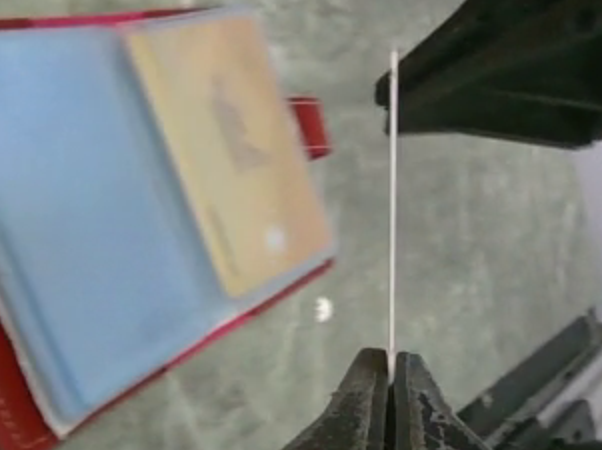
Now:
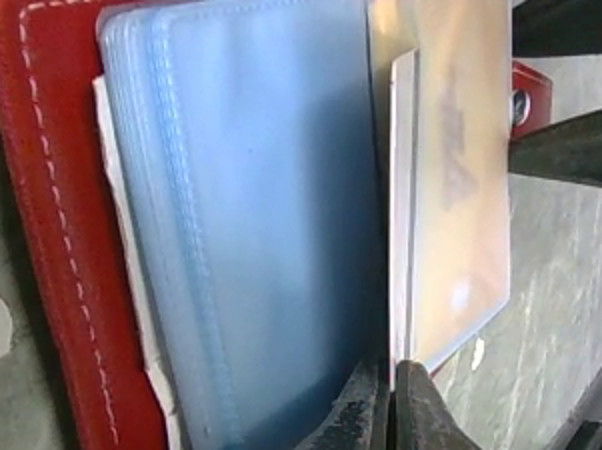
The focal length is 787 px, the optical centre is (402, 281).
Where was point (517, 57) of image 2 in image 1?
[295, 83]
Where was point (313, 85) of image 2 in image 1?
[68, 76]
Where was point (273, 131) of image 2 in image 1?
[37, 98]
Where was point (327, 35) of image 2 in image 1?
[76, 49]
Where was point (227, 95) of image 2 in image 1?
out of view
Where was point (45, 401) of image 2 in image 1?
out of view
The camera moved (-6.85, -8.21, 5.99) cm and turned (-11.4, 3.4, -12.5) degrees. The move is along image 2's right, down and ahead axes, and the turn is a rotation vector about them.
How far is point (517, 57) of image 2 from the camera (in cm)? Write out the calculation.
Same point in image 1: (295, 83)
Lens distortion: small
With the camera's turn undone = (295, 83) rotated by (11.4, -3.4, 12.5) degrees = (305, -122)
Disparity in x = 305 − 517 = -212 px
Pixels from centre = 305 − 402 = -97 px
Depth = (focal length × move right − pixels from centre × move ahead) / disparity = (787 × (-6.85) − (-97) × 5.99) / (-212) = (-5390.95 − (-581.03)) / (-212) = -4809.92 / (-212) = 22.7 cm
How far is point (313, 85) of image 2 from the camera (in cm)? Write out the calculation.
Same point in image 1: (68, 76)
Lens distortion: small
With the camera's turn undone = (68, 76) rotated by (11.4, -3.4, 12.5) degrees = (56, -194)
Disparity in y = -194 − 85 = -279 px
Pixels from centre = -194 − 281 = -475 px
Depth = (focal length × move down − pixels from centre × move ahead) / disparity = (787 × (-8.21) − (-475) × 5.99) / (-279) = (-6461.27 − (-2845.25)) / (-279) = -3616.02 / (-279) = 13.0 cm
